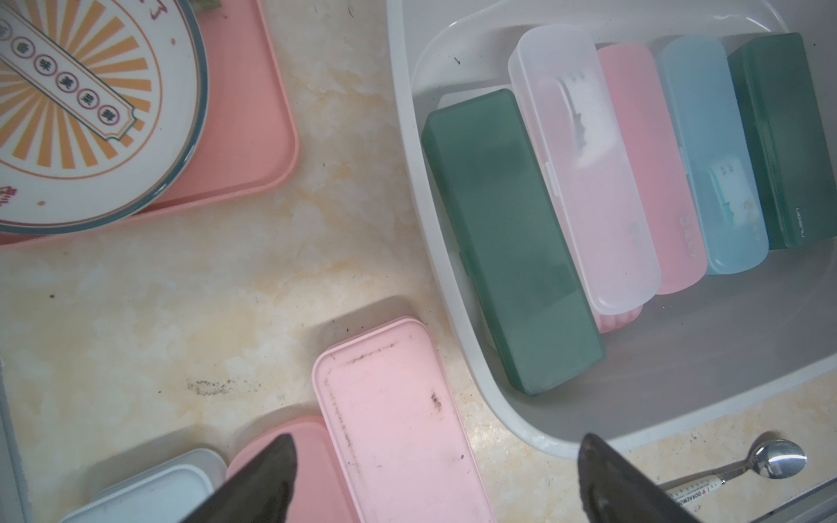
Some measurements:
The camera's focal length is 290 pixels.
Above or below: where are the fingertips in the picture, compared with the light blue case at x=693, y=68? below
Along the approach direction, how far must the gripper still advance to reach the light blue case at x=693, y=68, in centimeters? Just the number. 24.7
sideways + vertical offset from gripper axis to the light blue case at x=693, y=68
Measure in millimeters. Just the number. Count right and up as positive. [236, 125]
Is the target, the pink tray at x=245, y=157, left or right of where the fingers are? left
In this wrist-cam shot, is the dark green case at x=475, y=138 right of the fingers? yes
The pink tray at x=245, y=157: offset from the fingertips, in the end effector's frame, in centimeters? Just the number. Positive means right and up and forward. [-14.0, 6.2, 17.8]
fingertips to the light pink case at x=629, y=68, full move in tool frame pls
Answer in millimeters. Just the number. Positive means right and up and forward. [173, 124, 237]
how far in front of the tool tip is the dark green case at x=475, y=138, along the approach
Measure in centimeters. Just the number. 15.7
